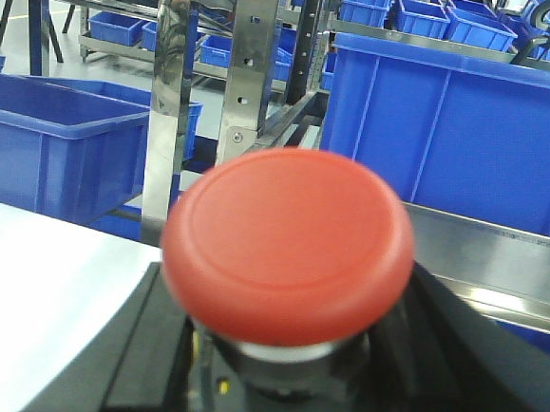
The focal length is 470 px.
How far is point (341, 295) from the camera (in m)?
0.071
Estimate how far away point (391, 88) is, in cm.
45.0
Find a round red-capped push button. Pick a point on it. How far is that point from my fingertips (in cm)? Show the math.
Where the fingertips would meet: pixel (279, 285), depth ≈ 12.0 cm
Round red-capped push button: pixel (288, 243), depth ≈ 7.9 cm
Ahead = object depth - fingertip depth = 7.9 - 12.0 = -4.1 cm
Right of the fingertips ≈ 0.1 cm
Down from the fingertips ≈ -1.7 cm
Distance = √(ahead² + right² + down²) = √((-4.1)² + 0.1² + (-1.7)²) = 4.4 cm
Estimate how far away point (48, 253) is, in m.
0.572
